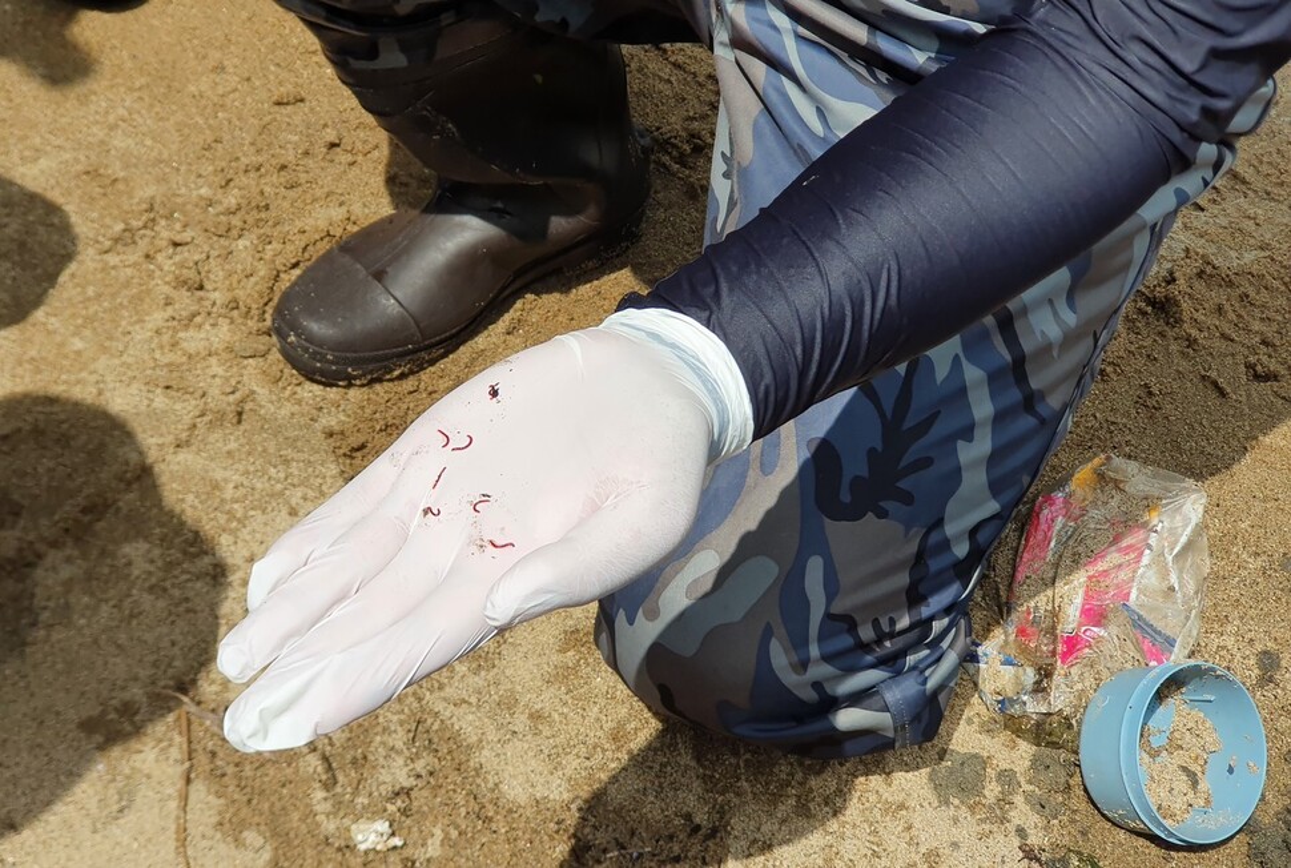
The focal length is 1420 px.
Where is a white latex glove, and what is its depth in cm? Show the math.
Location: (486, 522)
Edges: (226, 714), (726, 354)
Size in the image = √((726 − 226)² + (714 − 354)²) = 616 px
Physical size ≈ 21.6 cm
Depth = focal length × physical size / size in the image = 1420 × 21.6 / 616 = 49.8 cm
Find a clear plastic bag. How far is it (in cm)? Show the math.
Location: (1097, 589)
Edges: (1009, 714), (1179, 477)
Size in the image = √((1179 − 1009)² + (714 − 477)²) = 292 px
Physical size ≈ 14.5 cm
Depth = focal length × physical size / size in the image = 1420 × 14.5 / 292 = 70.5 cm
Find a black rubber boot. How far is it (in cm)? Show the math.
Location: (486, 203)
Edges: (310, 378), (611, 45)
Size in the image = √((611 − 310)² + (378 − 45)²) = 449 px
Physical size ≈ 24.1 cm
Depth = focal length × physical size / size in the image = 1420 × 24.1 / 449 = 76.2 cm
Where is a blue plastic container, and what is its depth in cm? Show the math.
Location: (1150, 712)
Edges: (1084, 719), (1263, 779)
Size in the image = √((1263 − 1084)² + (779 − 719)²) = 189 px
Physical size ≈ 8.7 cm
Depth = focal length × physical size / size in the image = 1420 × 8.7 / 189 = 65.4 cm
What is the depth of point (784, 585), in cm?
64.8
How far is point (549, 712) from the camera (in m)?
0.669
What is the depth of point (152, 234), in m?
0.788
